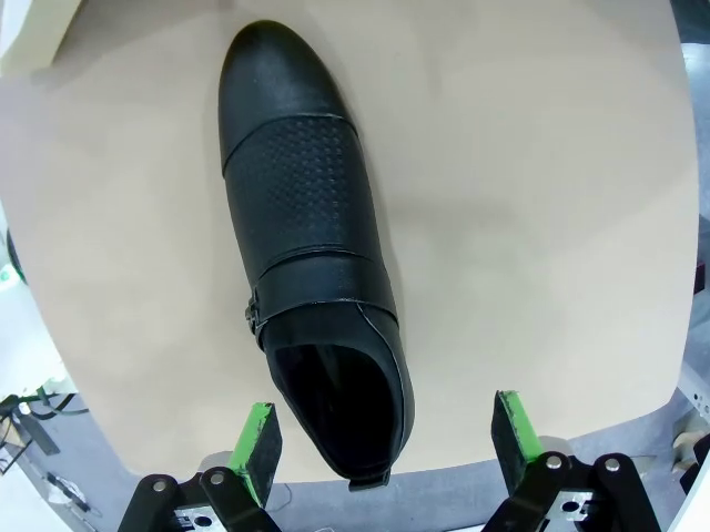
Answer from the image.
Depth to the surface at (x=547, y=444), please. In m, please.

about 0.094 m

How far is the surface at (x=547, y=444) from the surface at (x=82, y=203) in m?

about 0.347 m

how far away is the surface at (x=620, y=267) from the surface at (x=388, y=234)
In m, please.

about 0.161 m

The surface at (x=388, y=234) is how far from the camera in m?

about 0.250 m

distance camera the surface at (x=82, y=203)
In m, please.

about 0.282 m

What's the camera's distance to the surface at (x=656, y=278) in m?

about 0.224 m

